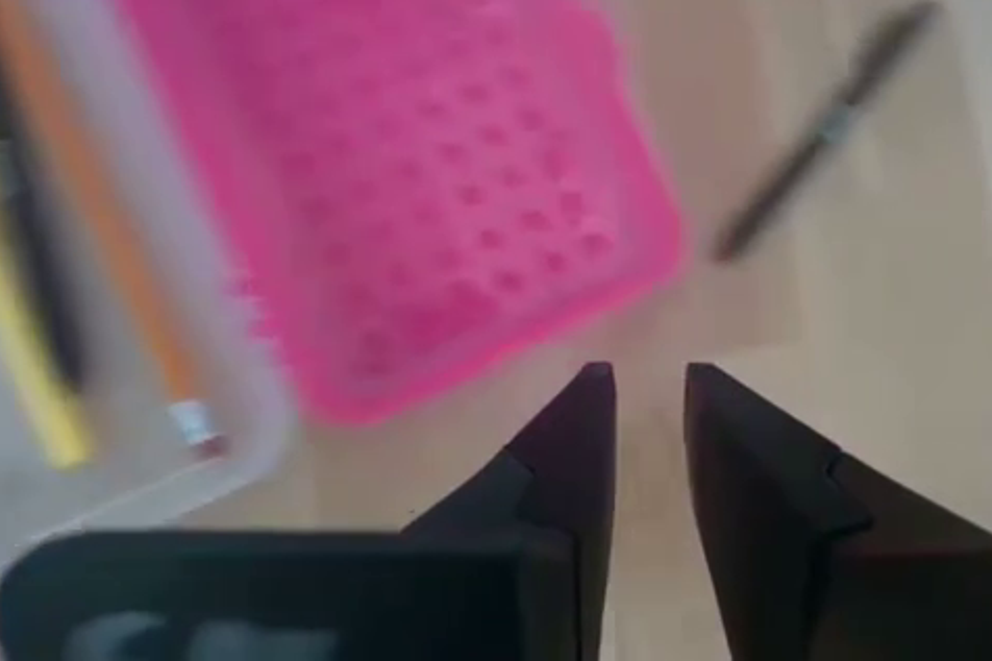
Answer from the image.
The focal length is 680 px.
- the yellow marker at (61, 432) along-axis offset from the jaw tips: 7.5 cm
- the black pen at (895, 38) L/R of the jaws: right
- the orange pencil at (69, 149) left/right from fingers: 17.6 cm to the left
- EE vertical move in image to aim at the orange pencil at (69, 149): up
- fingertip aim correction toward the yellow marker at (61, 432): 16.6 cm to the left and 5.6 cm down
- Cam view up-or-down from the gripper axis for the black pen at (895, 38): up
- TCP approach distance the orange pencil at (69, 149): 12.2 cm
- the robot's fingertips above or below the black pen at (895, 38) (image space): below
